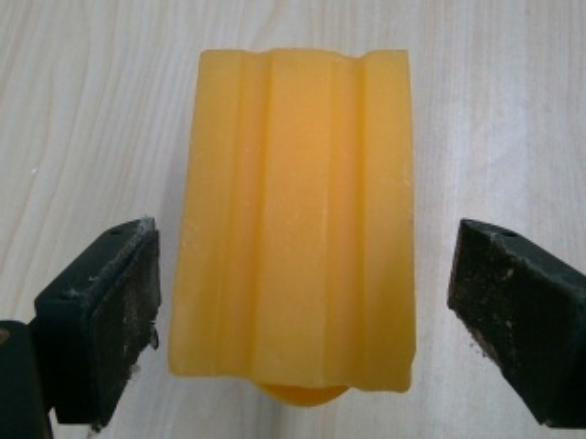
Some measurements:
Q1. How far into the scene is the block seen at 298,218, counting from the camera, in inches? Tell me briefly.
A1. It's roughly 4.9 in from the lens.

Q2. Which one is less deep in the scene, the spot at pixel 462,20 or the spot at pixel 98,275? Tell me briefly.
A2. The closer one is the spot at pixel 98,275.

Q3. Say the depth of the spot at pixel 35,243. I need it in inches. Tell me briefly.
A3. That's 8.4 in.

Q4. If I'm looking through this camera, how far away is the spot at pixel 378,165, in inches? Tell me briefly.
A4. Estimated at 5.0 in.

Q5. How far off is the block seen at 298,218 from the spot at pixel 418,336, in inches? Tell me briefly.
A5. I'd say 4.3 in.

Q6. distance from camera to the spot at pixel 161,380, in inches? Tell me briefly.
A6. Close to 7.8 in.

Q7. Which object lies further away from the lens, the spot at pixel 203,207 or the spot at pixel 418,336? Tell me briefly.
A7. The more distant is the spot at pixel 418,336.

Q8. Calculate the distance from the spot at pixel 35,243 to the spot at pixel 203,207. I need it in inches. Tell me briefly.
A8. Around 5.6 in, point to point.

